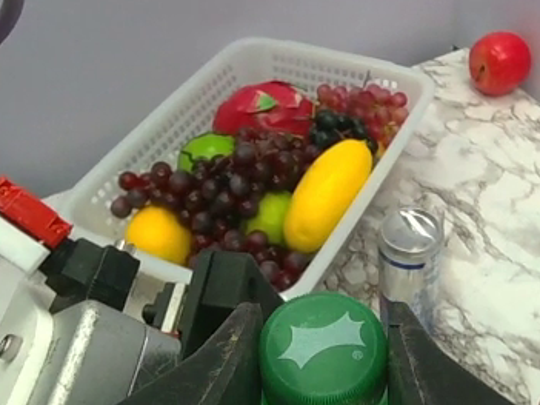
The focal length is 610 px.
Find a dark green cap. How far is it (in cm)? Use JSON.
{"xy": [323, 342], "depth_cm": 12.5}
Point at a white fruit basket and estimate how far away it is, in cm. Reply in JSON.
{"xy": [251, 59], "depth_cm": 73.3}
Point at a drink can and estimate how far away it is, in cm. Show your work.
Pixel: (410, 239)
Edge pixels: (379, 265), (439, 271)
Span in pixels = sqrt((439 - 379)^2 + (271 - 265)^2) = 60 px
Physical span: about 4.8 cm
Depth = focal length * physical span / span in pixels = 610 * 4.8 / 60 = 48.8 cm
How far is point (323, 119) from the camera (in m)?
0.63
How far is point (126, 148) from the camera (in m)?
0.61
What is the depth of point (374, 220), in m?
0.67
